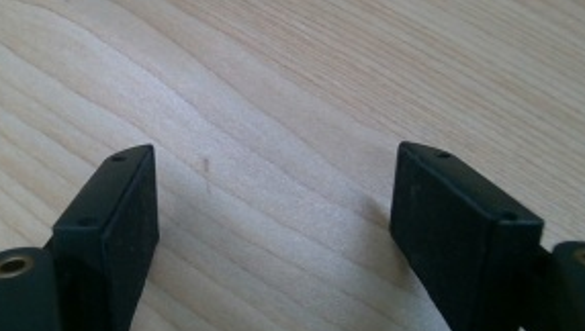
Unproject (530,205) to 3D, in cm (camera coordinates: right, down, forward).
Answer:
(6.0, 1.0, 12.2)

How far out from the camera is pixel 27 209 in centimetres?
10.3

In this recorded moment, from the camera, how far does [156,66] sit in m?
0.127

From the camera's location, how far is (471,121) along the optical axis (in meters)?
0.132

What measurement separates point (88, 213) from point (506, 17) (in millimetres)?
144

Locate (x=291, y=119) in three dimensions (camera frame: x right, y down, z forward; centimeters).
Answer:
(-0.1, -1.3, 12.5)

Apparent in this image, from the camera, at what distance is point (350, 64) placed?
13.6 cm

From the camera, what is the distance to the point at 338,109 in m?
0.128

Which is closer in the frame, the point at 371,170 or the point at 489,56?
the point at 371,170

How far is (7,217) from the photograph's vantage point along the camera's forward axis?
0.102 meters

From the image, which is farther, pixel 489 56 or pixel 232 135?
pixel 489 56

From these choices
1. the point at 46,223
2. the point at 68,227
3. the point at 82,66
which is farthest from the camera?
the point at 82,66

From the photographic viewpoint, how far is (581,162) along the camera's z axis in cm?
13.0

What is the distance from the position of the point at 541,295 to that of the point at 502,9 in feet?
0.376

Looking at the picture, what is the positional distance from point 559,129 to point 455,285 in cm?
8.0

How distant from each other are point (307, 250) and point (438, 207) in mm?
38

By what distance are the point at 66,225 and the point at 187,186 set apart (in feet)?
0.172

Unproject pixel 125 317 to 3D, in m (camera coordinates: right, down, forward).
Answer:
(-0.027, 0.024, 0.069)

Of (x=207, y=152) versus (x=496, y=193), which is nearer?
(x=496, y=193)

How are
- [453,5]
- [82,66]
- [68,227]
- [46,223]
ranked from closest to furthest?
[68,227] < [46,223] < [82,66] < [453,5]

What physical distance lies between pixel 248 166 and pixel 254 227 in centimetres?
1.7

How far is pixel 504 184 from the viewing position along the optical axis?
124mm

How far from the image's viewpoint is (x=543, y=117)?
135 mm
